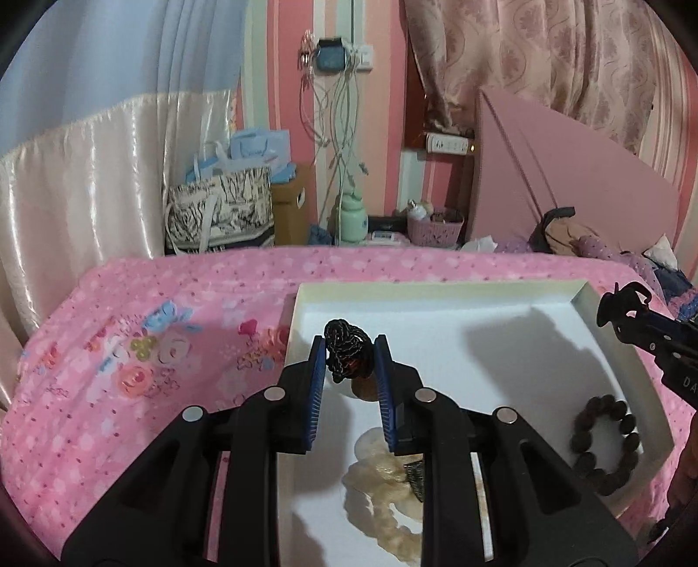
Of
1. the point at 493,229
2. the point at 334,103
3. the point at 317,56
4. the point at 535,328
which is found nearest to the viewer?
the point at 535,328

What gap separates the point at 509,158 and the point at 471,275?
0.699 meters

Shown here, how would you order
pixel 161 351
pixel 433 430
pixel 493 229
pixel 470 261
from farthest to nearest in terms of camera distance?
pixel 493 229, pixel 470 261, pixel 161 351, pixel 433 430

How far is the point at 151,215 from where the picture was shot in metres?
0.358

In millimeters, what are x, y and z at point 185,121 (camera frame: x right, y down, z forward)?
(-395, -378, 482)

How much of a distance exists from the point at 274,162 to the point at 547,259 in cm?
69.1

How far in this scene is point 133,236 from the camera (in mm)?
343

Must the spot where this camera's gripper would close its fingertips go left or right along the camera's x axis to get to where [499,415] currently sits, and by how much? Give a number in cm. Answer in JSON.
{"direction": "right", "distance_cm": 4.3}

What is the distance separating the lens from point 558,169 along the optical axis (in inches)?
27.93

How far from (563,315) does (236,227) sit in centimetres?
57.1

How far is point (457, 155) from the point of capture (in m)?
0.823

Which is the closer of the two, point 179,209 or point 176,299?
point 176,299

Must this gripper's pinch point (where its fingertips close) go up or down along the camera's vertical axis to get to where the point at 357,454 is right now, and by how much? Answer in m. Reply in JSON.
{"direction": "down", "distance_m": 0.075}

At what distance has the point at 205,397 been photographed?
0.163 m

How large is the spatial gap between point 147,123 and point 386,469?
509 mm

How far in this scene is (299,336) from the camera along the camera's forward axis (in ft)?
0.635

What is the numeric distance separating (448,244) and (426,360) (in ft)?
2.523

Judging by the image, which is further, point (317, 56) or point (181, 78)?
point (317, 56)

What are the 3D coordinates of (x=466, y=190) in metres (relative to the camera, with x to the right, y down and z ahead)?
(0.420, -0.313, 0.863)

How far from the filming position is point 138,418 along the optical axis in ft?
0.443

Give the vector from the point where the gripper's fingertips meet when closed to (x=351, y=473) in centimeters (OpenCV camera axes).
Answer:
(0.2, 8.4, 0.1)

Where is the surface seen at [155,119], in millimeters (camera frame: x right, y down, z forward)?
(-314, -257, 294)

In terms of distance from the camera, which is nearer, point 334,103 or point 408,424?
point 408,424

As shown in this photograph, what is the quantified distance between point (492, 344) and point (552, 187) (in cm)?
90.9

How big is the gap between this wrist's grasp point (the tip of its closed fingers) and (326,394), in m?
0.067

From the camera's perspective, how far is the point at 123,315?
0.207 meters

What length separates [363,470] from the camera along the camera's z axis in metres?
0.126
